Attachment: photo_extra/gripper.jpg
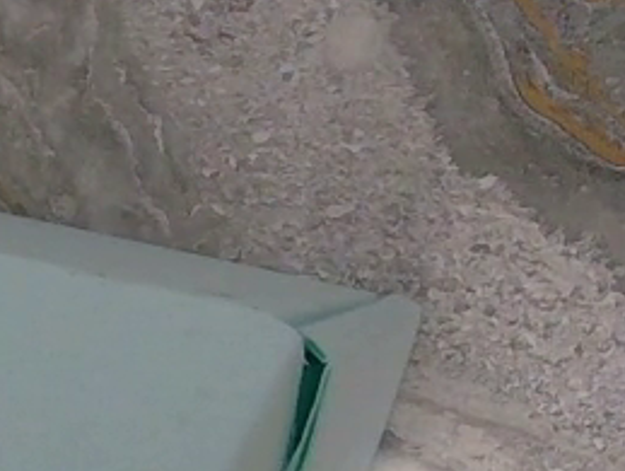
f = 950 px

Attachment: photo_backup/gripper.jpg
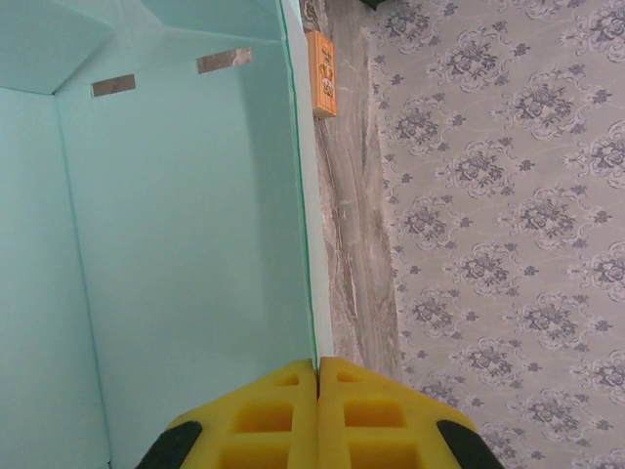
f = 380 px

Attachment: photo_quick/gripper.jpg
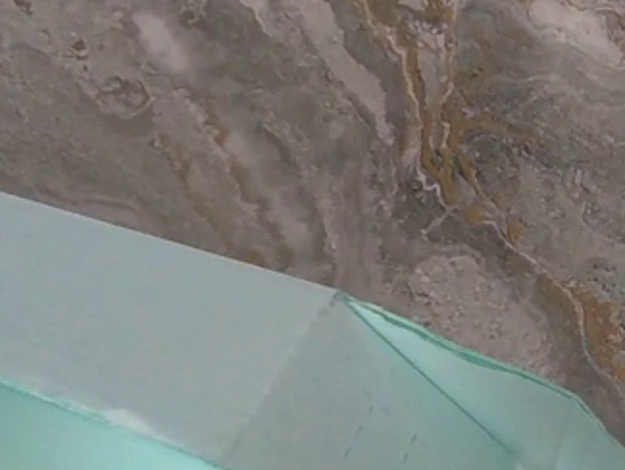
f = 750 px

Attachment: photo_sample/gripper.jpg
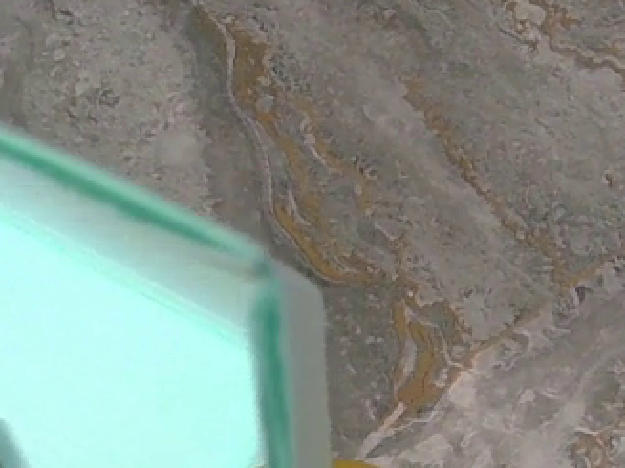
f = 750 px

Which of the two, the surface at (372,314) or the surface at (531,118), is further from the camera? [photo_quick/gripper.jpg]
The surface at (531,118).
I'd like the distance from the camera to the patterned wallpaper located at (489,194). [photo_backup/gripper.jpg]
About 42.5 centimetres.
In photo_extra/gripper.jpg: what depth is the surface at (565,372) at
About 18.6 centimetres.
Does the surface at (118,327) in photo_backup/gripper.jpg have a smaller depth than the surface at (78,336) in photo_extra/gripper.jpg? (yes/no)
No.
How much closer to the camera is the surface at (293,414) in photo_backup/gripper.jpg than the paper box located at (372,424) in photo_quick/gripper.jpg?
5.5 centimetres.
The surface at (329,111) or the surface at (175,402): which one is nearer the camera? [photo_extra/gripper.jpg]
The surface at (175,402).
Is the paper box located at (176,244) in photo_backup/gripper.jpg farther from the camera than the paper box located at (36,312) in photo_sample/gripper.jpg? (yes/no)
No.
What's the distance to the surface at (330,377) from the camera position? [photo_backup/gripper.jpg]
About 8.0 centimetres.
